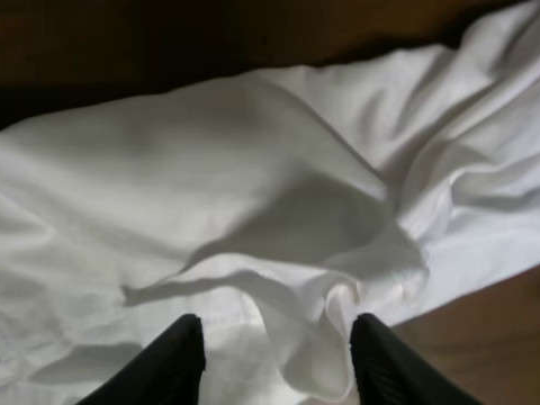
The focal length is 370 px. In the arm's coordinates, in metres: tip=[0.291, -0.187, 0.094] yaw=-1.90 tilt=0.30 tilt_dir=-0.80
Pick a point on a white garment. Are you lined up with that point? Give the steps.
White garment: pixel (279, 200)
Spot straight below the gripper: (254, 249)
Error right in the picture ≈ 0.013 m
Error up in the picture ≈ 0.021 m
Picture right, in the arm's axes = (cos(yaw), sin(yaw)) = (cos(-1.90), sin(-1.90)) = (-0.323, -0.946)
Picture up, in the arm's axes = (-sin(yaw), cos(yaw)) = (0.946, -0.323)
Move = error right × picture right + error up × picture up = 0.013 × (-0.323, -0.946) + 0.021 × (0.946, -0.323) = (0.016, -0.019) m
New position = tip + move = (0.291, -0.187) + (0.016, -0.019) = (0.307, -0.206) m
Length of the move = √(0.016² + (-0.019)²) = 0.025 m
Lined up (within 0.02 m)? 0.025 ≥ 0.02, so no
